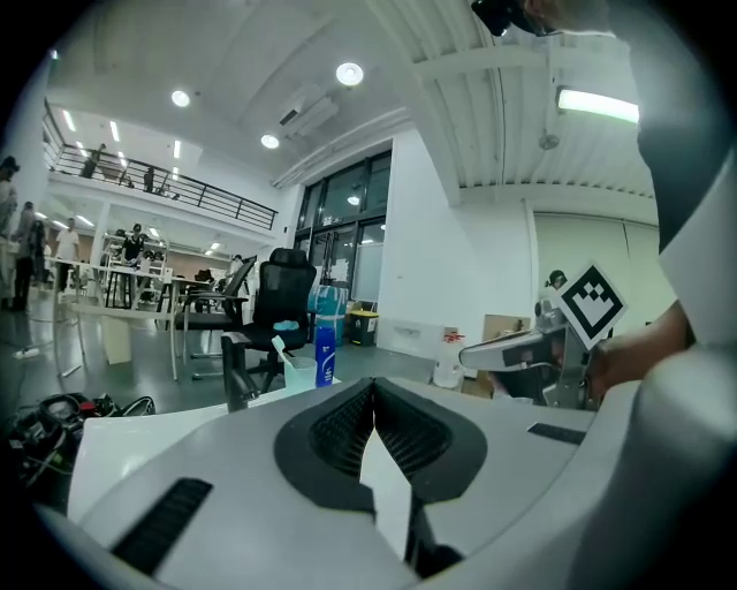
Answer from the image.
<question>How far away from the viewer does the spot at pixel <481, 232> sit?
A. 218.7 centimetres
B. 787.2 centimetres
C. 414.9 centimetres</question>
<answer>A</answer>
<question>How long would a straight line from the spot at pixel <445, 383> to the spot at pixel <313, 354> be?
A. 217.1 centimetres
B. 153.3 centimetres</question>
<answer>B</answer>
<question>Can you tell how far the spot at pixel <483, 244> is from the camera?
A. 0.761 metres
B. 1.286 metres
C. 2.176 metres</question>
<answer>C</answer>
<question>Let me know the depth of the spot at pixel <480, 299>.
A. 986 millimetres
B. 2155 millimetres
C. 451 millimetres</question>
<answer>B</answer>
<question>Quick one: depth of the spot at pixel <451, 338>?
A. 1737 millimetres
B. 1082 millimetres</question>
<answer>A</answer>
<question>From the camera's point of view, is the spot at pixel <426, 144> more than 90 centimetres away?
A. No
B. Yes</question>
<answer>B</answer>
